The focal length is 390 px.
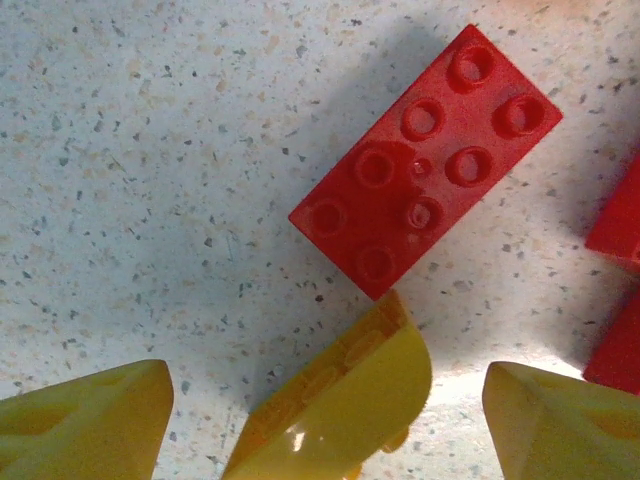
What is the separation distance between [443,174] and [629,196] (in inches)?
2.01

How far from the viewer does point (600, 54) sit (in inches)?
4.11

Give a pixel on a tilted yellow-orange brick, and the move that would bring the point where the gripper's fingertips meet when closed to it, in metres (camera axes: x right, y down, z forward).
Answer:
(340, 400), offset (0.004, 0.003, -0.003)

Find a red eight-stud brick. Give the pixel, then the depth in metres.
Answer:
[425, 205], 0.094 metres

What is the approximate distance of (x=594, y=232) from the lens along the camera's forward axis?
0.108 metres

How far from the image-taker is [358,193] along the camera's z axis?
0.314 feet

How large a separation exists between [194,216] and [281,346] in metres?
0.049

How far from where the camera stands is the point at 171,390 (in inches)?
3.74

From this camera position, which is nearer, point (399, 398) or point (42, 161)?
point (399, 398)

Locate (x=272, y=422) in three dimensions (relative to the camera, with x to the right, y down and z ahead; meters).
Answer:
(-0.013, 0.049, 0.104)

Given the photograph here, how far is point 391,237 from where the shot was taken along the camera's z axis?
9.5 centimetres

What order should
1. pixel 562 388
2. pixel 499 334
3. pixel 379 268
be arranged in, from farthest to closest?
1. pixel 499 334
2. pixel 379 268
3. pixel 562 388

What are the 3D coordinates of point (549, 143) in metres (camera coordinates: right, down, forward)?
(0.065, -0.027, 0.108)

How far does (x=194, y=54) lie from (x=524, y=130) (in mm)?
92

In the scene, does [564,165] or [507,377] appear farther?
[564,165]

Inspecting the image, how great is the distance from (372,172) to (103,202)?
3.35 inches

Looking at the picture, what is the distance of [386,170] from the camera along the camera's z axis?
94 millimetres

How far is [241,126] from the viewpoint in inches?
4.53

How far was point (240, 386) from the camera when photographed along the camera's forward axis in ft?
0.413
